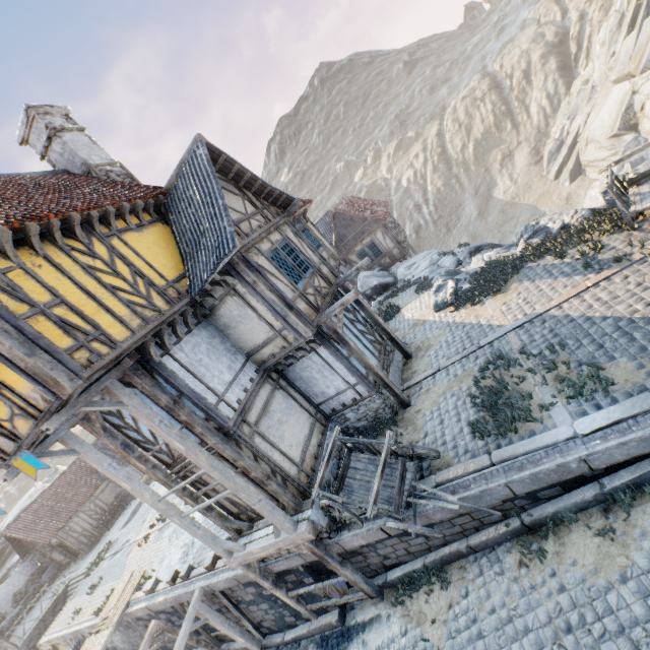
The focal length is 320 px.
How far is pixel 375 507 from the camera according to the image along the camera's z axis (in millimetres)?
6668

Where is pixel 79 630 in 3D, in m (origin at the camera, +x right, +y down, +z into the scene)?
(-12.32, 15.33, 16.33)

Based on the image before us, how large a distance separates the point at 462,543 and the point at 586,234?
992cm

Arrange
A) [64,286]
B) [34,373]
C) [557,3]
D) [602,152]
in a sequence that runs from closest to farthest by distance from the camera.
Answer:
[34,373]
[64,286]
[602,152]
[557,3]

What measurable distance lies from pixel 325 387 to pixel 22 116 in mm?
12906

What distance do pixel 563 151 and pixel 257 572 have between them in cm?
4336

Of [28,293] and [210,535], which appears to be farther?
[210,535]

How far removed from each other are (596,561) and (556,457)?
1.82 meters

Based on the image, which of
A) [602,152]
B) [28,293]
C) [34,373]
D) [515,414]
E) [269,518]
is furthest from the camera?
[602,152]

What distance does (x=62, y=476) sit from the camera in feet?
99.6

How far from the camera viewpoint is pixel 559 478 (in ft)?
19.9

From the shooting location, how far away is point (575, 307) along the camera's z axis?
8.46m

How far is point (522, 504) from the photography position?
6.89 metres

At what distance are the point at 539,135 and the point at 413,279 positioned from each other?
34.3 m

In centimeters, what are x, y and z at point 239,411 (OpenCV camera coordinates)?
(-229, 231, 866)

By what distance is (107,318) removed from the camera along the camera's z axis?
6816 mm

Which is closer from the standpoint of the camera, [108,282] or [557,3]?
[108,282]

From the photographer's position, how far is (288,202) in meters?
11.7

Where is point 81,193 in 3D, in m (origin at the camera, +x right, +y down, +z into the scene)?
(-6.57, -3.55, 8.78)

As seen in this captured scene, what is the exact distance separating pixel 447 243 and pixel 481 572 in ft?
133

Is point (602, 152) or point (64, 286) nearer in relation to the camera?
point (64, 286)

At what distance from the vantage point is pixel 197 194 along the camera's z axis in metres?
9.11

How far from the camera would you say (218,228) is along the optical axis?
8.34 meters
